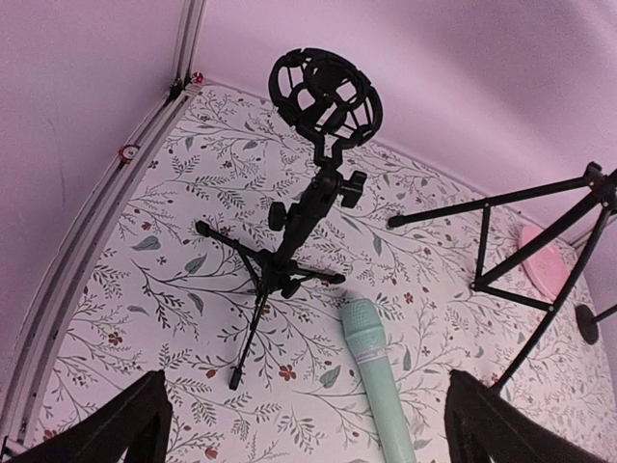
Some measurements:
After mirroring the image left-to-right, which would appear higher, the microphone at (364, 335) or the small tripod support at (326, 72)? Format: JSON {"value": "the small tripod support"}
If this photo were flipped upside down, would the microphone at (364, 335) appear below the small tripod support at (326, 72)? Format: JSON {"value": "no"}
